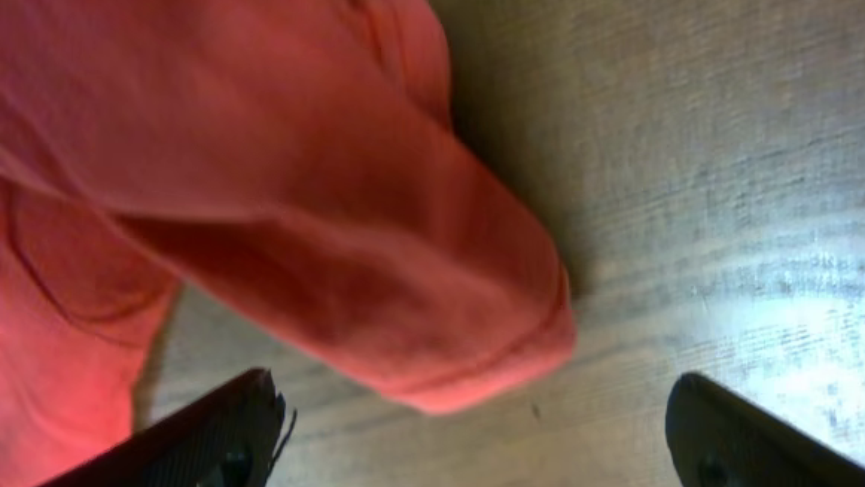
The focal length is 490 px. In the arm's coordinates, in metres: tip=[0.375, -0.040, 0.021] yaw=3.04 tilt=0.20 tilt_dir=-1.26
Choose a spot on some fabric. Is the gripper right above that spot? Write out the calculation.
Fabric: at (232, 155)
Where the gripper would land: (477, 356)
Error right in the image ≈ -0.044 m
Error up in the image ≈ 0.047 m
Image right, in the arm's axes = (cos(yaw), sin(yaw)) = (cos(3.04), sin(3.04)) = (-0.995, 0.101)
Image up, in the arm's axes = (-sin(yaw), cos(yaw)) = (-0.101, -0.995)
Move = error right * image right + error up * image up = -0.044 * (-0.995, 0.101) + 0.047 * (-0.101, -0.995) = (0.039, -0.051) m
New position = tip + move = (0.375, -0.040) + (0.039, -0.051) = (0.414, -0.091) m
Length of the move = sqrt(0.039^2 + (-0.051)^2) = 0.064 m
Lined up (within 0.02 m)? 0.064 >= 0.02, so no
